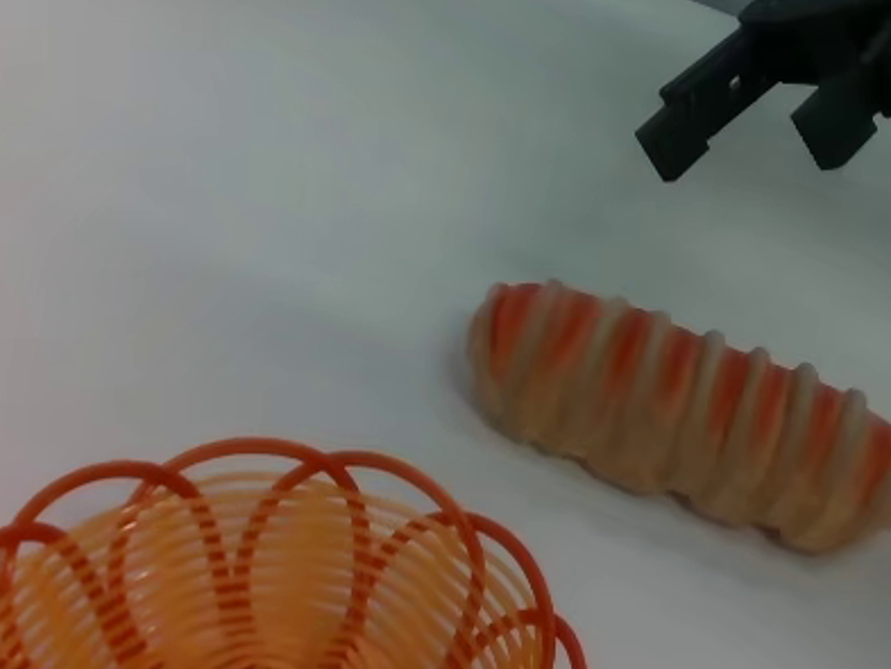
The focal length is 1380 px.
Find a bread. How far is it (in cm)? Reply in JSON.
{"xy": [690, 416], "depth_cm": 40.1}
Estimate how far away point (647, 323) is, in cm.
42.3
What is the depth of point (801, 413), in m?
0.40
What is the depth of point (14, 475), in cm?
35.0
